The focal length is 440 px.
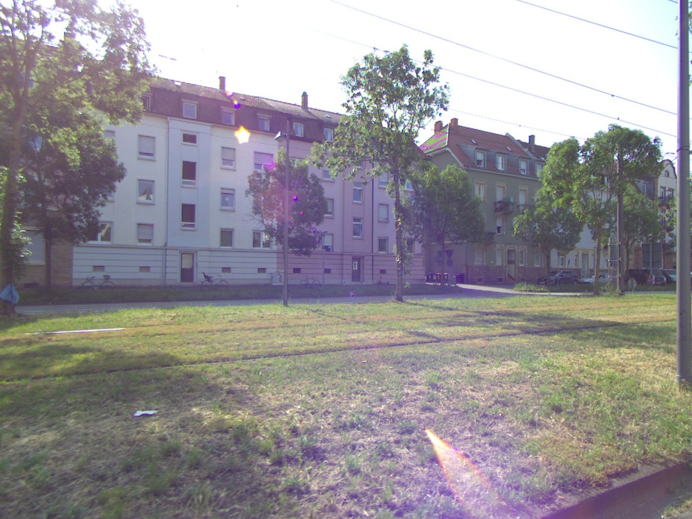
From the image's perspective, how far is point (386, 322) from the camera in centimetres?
1021

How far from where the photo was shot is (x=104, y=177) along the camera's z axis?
2245cm

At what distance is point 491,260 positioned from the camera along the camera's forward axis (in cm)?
4984

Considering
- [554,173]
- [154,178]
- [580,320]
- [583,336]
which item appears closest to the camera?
[583,336]

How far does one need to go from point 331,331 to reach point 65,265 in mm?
27695

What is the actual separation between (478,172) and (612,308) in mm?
37093

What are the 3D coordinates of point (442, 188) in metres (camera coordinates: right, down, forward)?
(7.22, -5.15, 33.32)

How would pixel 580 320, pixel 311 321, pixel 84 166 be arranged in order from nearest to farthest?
pixel 311 321 → pixel 580 320 → pixel 84 166

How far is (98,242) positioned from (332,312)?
24421 millimetres

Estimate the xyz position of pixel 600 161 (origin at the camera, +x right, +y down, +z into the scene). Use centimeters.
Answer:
(1317, -490, 2308)

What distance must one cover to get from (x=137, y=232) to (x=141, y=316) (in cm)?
2279

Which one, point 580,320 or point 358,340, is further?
point 580,320

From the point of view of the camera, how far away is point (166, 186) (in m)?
32.2

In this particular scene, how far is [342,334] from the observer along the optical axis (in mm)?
8200

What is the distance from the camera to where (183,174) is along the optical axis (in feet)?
124

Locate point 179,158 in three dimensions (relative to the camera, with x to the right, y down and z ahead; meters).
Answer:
(-12.56, -7.27, 32.74)

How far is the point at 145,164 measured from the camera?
31.7 meters

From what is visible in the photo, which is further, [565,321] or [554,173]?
[554,173]

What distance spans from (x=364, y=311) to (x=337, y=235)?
2723cm

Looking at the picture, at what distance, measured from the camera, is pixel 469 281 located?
140 ft

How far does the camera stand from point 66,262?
29079mm

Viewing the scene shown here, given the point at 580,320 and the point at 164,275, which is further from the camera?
the point at 164,275

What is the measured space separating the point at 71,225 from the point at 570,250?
5544 centimetres
